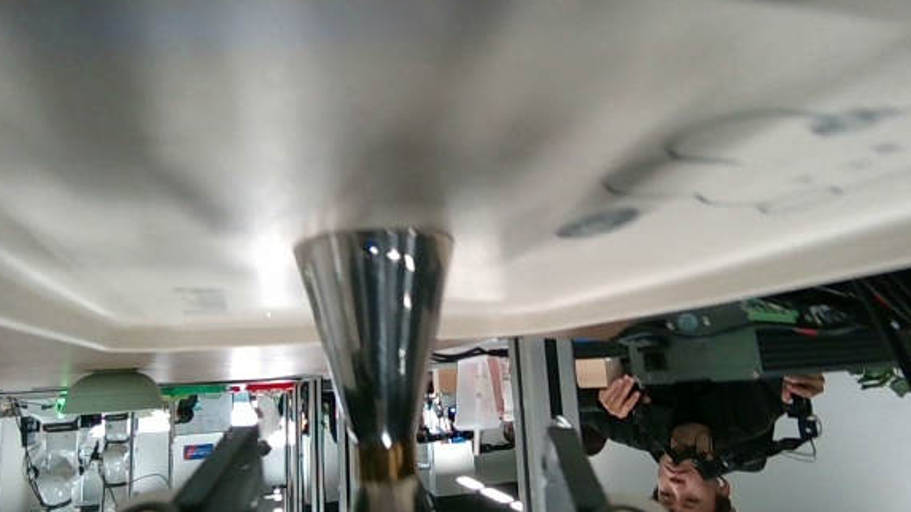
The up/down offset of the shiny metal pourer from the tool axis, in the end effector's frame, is 5.4 cm up.
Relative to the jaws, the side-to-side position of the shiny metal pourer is 0.5 cm left.
